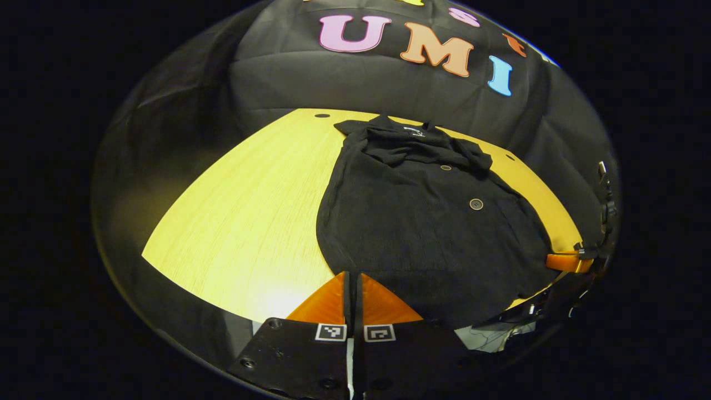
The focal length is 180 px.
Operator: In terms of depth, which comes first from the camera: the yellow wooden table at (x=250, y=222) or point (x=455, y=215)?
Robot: That's the yellow wooden table at (x=250, y=222).
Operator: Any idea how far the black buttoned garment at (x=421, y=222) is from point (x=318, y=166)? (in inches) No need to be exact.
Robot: I get 7 inches.
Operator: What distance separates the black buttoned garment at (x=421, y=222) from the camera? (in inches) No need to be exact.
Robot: It's roughly 7 inches from the lens.
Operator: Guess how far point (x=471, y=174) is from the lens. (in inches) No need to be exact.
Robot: 11 inches or so.
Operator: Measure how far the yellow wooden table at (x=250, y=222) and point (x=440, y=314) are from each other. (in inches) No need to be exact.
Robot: About 8 inches.
